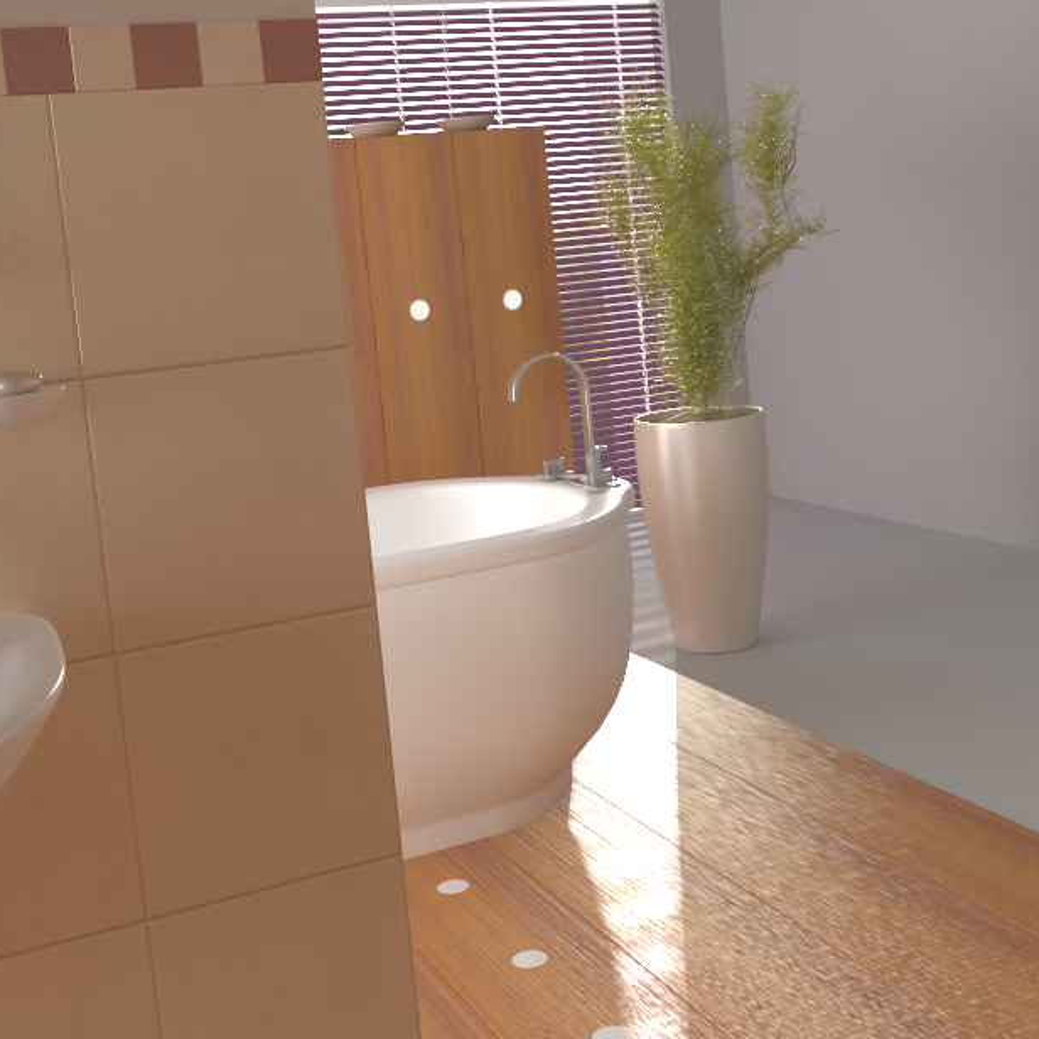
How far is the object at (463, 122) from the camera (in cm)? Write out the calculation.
Opposite edges: (438, 125), (495, 119)
Physical size ≈ 16.1 cm
Apparent size = √((495 - 438)² + (125 - 119)²) = 57 px
Focal length ≈ 1500 px
Distance = focal length · physical size / apparent size = 1500 · 16.1 / 57 = 423.7 cm
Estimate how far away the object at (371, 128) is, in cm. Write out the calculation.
Opposite edges: (347, 130), (403, 125)
Physical size ≈ 15.7 cm
Apparent size = √((403 - 347)² + (130 - 125)²) = 56 px
Distance = focal length · physical size / apparent size = 1500 · 15.7 / 56 = 420.5 cm
